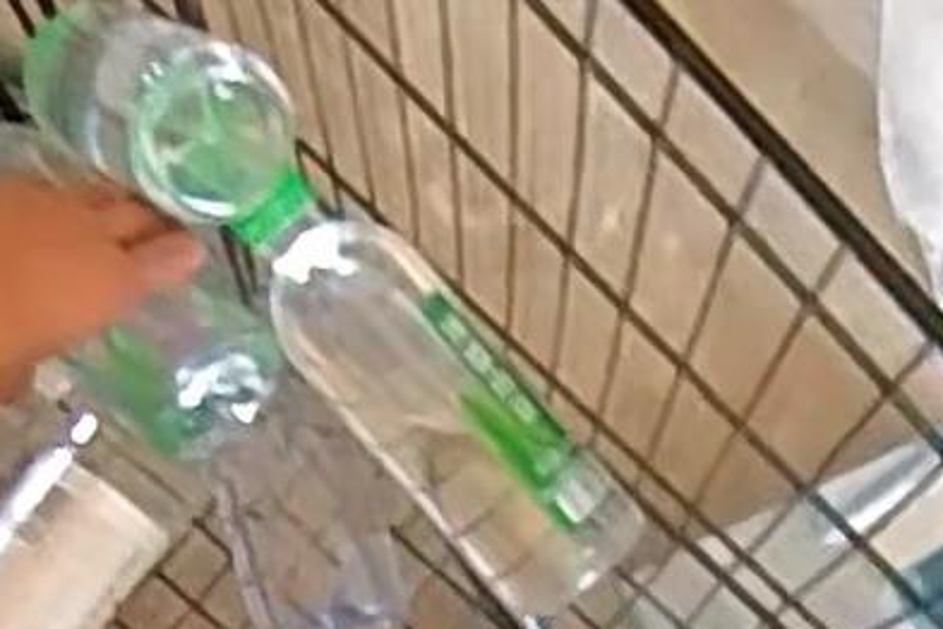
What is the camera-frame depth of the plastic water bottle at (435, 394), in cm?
66.5
